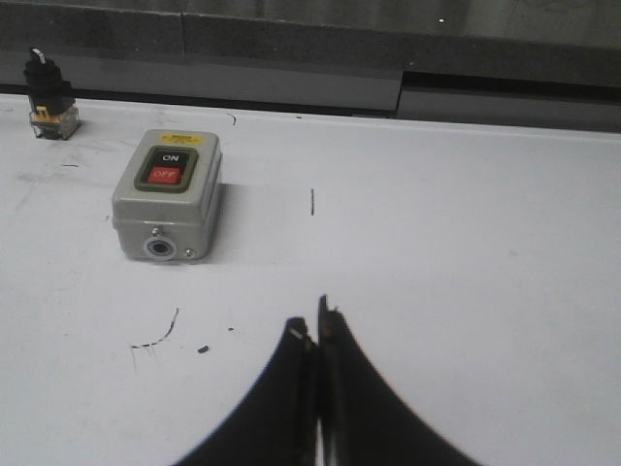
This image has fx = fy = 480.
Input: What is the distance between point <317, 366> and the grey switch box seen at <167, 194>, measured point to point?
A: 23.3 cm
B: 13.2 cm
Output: A
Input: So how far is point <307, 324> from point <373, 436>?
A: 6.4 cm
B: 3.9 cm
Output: B
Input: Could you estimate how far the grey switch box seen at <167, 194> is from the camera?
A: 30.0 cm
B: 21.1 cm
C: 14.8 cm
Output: A
